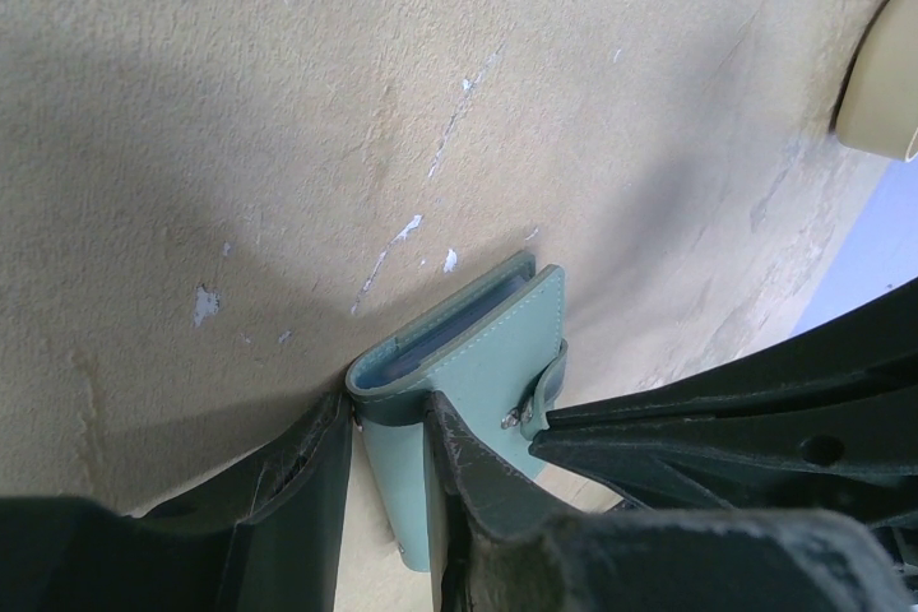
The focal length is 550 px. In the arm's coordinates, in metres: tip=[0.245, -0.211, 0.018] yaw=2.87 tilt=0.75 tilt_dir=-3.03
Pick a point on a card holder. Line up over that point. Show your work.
Card holder: at (480, 351)
Spot straight below the gripper: (386, 403)
Gap right in the image ≈ 0.028 m
Gap up in the image ≈ 0.008 m
Image right, in the arm's axes = (cos(yaw), sin(yaw)) = (cos(2.87), sin(2.87)) = (-0.963, 0.268)
Image up, in the arm's axes = (-sin(yaw), cos(yaw)) = (-0.268, -0.963)
Move = gap right · image right + gap up · image up = 0.028 · (-0.963, 0.268) + 0.008 · (-0.268, -0.963) = (-0.029, 0.000) m
New position = tip + move = (0.245, -0.211) + (-0.029, 0.000) = (0.216, -0.211) m
Length of the move = √((-0.029)² + 0.000²) = 0.029 m
Lined up to begin with (within 0.02 m)? 0.029 ≥ 0.02, so no
